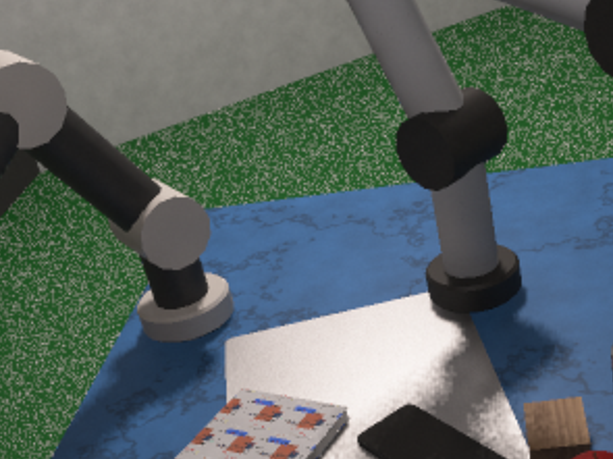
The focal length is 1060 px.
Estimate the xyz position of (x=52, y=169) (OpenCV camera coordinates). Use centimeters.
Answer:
(-26.8, -6.3, 115.5)

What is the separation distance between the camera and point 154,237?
3.949ft

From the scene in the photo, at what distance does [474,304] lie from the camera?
3.828 ft

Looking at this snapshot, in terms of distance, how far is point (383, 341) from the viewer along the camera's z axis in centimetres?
116.4

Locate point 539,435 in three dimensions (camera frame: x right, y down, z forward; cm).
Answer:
(20.7, 18.3, 91.8)

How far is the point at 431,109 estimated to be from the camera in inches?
43.57

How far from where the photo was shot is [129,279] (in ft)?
9.408

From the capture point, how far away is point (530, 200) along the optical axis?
1.400 m

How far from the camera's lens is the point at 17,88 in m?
1.080

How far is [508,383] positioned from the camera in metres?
1.049

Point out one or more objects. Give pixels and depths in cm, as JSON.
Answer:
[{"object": "phone", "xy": [435, 455], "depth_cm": 95.6}]
